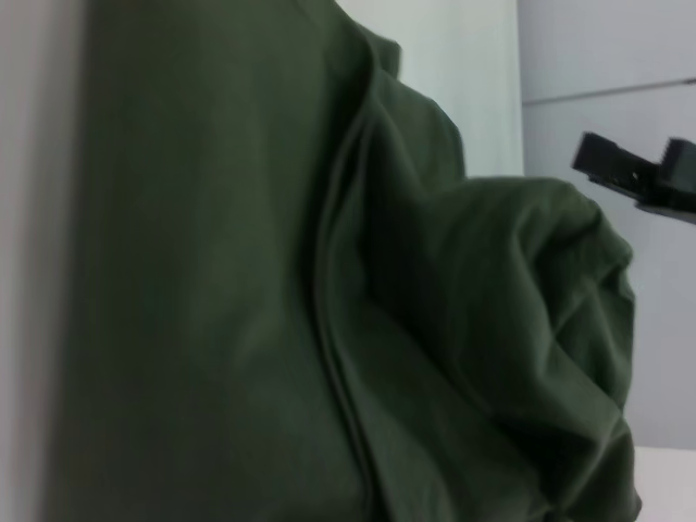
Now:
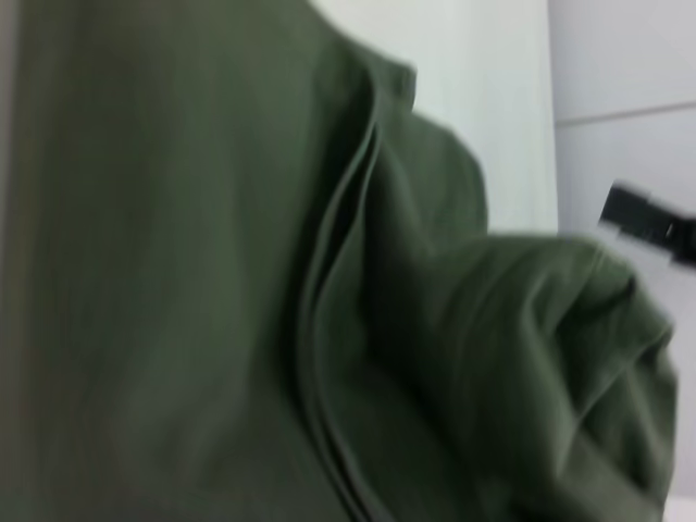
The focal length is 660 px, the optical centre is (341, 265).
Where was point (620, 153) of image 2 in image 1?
[583, 123]
